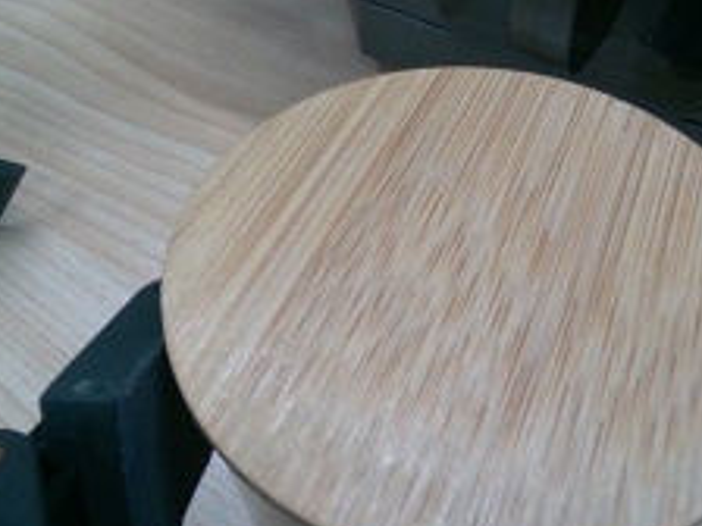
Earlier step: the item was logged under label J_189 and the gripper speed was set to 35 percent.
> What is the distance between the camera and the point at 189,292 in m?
0.064 m, roughly.
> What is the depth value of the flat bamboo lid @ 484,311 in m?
Looks like 0.060 m.
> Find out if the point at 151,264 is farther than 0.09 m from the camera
Yes
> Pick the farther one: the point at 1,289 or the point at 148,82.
I think the point at 148,82.
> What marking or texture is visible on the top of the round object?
It has fine, streaky wood grain in light and darker brown tones.
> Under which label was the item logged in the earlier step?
J_189
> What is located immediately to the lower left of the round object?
A dark gripper-like part
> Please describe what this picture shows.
The picture shows a close view of a round object with a wooden top above a pale wood-grain surface, with dark parts at the lower left and upper right.
